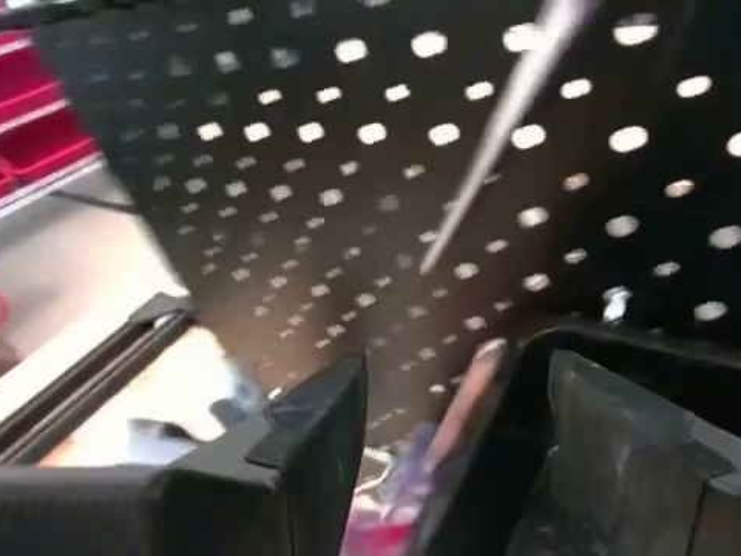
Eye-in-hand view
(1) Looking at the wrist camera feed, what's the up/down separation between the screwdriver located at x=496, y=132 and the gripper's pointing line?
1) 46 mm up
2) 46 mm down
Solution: 1
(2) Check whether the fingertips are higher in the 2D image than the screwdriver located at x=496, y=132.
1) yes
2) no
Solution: 2
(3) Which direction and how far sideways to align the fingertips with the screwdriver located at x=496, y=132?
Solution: 11 mm right
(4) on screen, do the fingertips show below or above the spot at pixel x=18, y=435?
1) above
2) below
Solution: 1
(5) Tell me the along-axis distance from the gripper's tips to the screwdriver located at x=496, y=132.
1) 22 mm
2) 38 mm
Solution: 2
